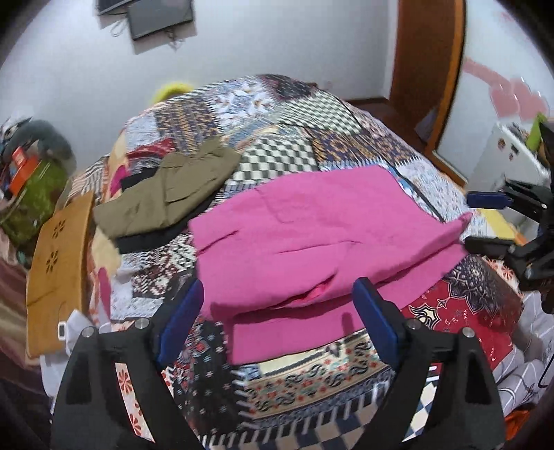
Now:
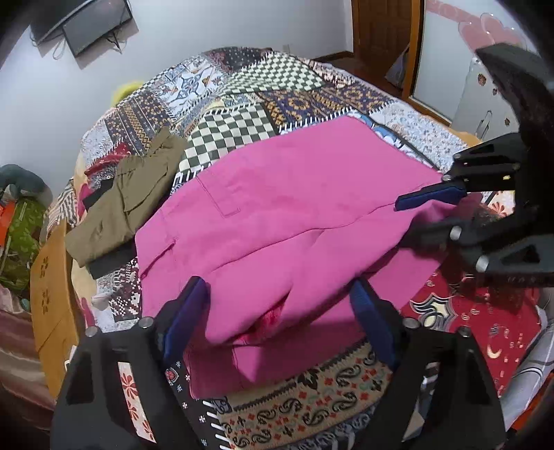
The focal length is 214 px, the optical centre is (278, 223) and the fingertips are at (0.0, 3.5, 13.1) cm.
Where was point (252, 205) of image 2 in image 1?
[306, 221]
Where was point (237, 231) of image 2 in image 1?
[290, 233]
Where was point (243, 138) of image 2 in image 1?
[291, 166]
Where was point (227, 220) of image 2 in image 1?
[283, 225]
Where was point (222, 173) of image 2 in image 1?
[280, 192]
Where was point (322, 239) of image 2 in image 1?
[354, 250]
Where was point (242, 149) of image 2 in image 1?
[296, 175]
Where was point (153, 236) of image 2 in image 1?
[213, 224]
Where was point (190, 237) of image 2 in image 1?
[251, 230]
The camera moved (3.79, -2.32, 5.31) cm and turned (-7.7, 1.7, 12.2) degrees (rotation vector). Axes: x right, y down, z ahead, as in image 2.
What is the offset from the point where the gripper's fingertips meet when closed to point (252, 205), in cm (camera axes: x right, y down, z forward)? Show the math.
Match in image 1: (306, 221)
Lens distortion: small
Without the rotation = (306, 221) rotated by (7.7, -1.7, -12.2) degrees = (296, 187)
Parallax in x = 296 - 252 = 44 px
Pixels from centre = 296 - 278 = 18 px
Depth = (focal length · move right - pixels from centre · move ahead) / parallax = (214 · 3.79 - 18 · 5.31) / 44 = (811.06 - 95.58) / 44 = 715.48 / 44 = 16.3 cm
Right of the camera = (x - centre x) · depth / focal length = (252 - 278) · 16.3 / 214 = -2.0 cm
Down from the camera = (y - centre y) · depth / focal length = (205 - 223) · 16.3 / 214 = -1.4 cm
From the fingertips = (right, down, depth) - fingertips = (-2.0, -1.4, 16.3) - (0.0, 3.5, 13.1) = (-2.0, -4.9, 3.2) cm
Between the fingers? no
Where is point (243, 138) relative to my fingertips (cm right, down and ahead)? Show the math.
Match in image 1: (291, 166)
Lens distortion: too large to triangulate
Depth ≈ 30.7 cm
Right of the camera ≈ -5.3 cm
Down from the camera ≈ -13.0 cm
From the fingertips = (right, down, depth) - fingertips = (-5.3, -13.0, 30.7) - (0.0, 3.5, 13.1) = (-5.3, -16.5, 17.6) cm
Between the fingers? no
